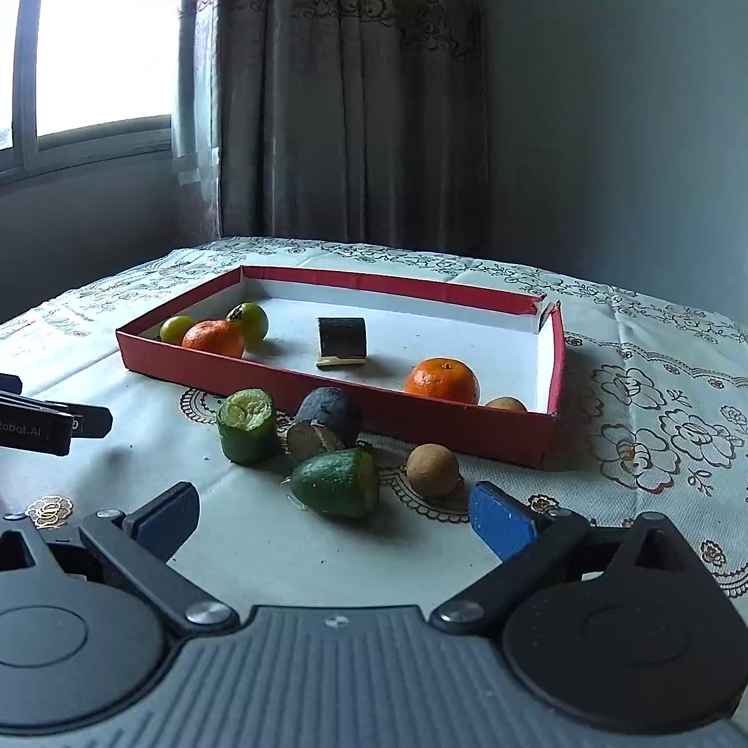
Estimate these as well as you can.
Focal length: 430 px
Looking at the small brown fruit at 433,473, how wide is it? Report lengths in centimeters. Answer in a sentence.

The width across the small brown fruit at 433,473 works out to 2.5 centimeters.

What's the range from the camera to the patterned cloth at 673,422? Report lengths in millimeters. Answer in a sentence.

Seen from the camera, the patterned cloth at 673,422 lies at a depth of 236 millimeters.

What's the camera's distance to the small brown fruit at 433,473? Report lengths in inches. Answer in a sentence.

From the viewpoint of this photo, the small brown fruit at 433,473 is 7.4 inches away.

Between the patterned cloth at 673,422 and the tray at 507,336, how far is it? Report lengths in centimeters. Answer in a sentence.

The Euclidean distance from the tray at 507,336 to the patterned cloth at 673,422 measures 16.1 centimeters.

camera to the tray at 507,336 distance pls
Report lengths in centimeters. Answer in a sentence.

Relative to the camera, the tray at 507,336 sits at a depth of 34.9 centimeters.

